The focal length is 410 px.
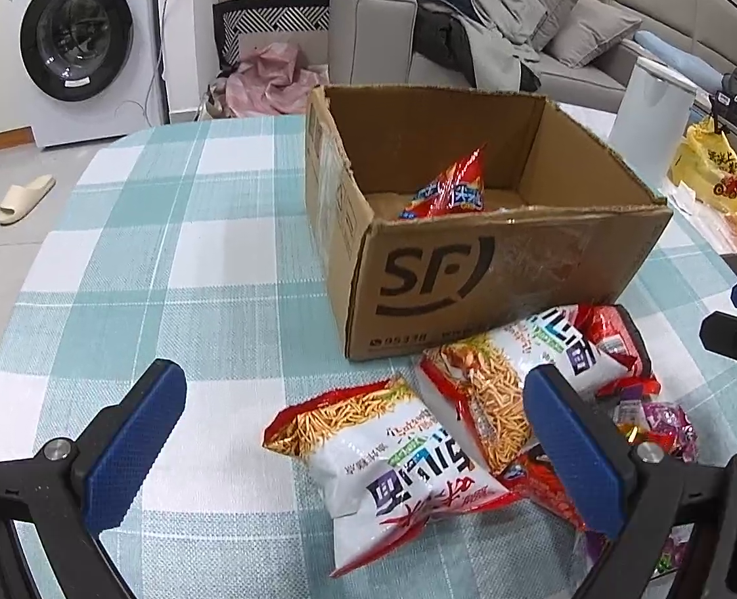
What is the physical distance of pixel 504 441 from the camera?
0.196 m

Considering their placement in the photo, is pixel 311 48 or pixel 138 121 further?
pixel 311 48

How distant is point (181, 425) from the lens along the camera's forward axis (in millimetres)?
215

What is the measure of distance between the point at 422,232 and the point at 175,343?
7.19 inches

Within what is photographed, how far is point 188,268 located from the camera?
0.300 m

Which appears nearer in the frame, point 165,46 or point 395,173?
point 395,173

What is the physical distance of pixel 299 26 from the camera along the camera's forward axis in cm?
175.5

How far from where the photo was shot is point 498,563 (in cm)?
17.9

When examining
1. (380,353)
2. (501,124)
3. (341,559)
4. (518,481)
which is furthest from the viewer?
(501,124)

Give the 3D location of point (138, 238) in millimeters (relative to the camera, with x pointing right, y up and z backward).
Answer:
(-205, 49, -316)

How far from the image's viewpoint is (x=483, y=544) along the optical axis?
0.612ft

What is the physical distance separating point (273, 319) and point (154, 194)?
0.209m

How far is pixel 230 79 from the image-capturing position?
1.569m

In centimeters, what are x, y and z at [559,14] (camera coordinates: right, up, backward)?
(89.3, 125.0, -134.1)

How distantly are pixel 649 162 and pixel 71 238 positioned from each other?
0.994m

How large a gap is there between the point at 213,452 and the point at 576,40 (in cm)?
204.8

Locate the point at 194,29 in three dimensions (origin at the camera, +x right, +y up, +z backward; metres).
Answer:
(-0.698, 1.055, -1.237)

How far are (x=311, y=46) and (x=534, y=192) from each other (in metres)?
1.982

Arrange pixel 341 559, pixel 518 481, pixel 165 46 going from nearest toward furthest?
pixel 341 559
pixel 518 481
pixel 165 46

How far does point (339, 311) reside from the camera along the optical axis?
0.254 metres

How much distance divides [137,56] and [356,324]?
5.326 feet

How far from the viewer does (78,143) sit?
4.589 feet

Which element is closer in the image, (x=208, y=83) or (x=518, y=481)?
(x=518, y=481)
